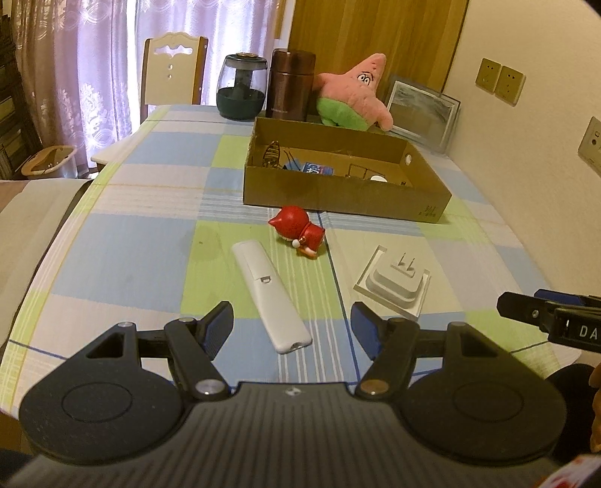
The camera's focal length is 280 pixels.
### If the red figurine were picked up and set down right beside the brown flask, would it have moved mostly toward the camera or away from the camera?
Away from the camera

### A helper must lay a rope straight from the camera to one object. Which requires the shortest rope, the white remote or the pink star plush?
The white remote

